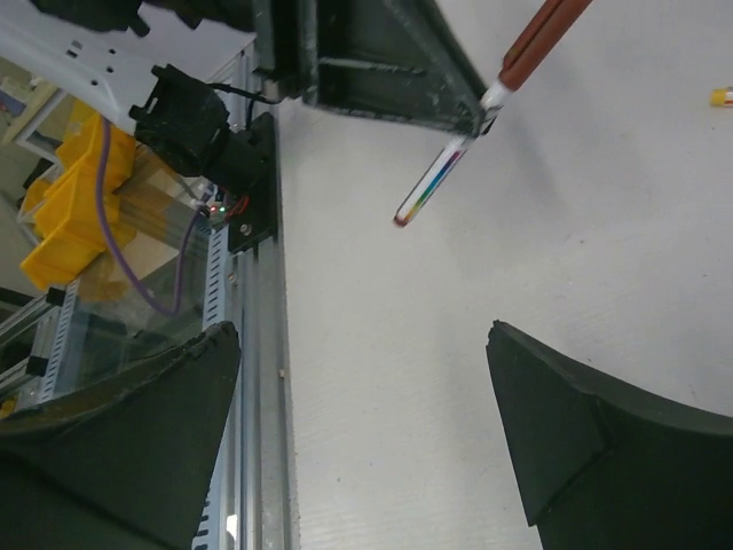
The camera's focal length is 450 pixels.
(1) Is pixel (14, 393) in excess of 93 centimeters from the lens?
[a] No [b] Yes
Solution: a
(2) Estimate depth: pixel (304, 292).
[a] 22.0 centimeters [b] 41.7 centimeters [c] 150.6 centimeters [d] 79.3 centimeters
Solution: b
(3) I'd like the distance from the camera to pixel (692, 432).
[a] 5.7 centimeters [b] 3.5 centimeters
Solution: a
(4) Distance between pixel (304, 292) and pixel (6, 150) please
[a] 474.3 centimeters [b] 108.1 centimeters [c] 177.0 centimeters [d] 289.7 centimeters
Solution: d
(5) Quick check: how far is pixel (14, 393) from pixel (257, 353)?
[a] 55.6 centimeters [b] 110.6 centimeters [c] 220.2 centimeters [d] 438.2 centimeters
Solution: a
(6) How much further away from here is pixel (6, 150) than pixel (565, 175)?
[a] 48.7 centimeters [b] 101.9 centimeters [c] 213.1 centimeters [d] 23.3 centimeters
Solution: c
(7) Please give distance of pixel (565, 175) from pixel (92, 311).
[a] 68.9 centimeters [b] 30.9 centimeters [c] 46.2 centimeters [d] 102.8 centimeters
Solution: a
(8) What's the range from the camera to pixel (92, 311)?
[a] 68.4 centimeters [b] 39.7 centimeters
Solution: a
